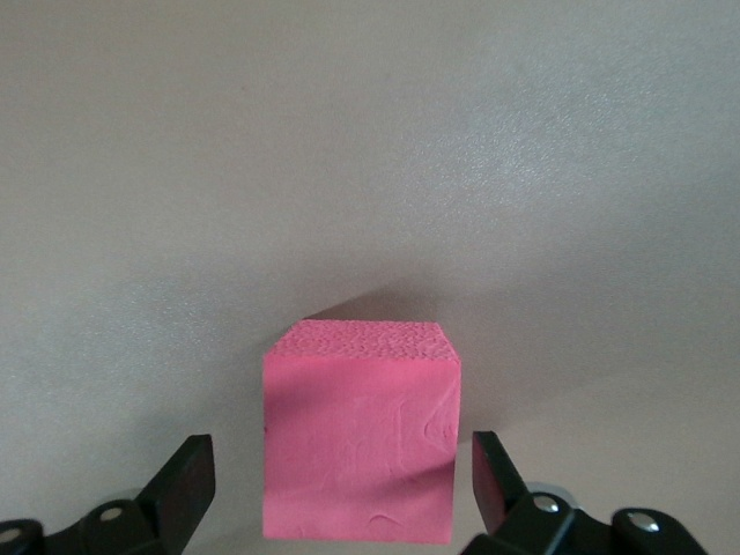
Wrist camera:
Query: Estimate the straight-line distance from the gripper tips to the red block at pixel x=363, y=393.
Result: 4.0 centimetres.
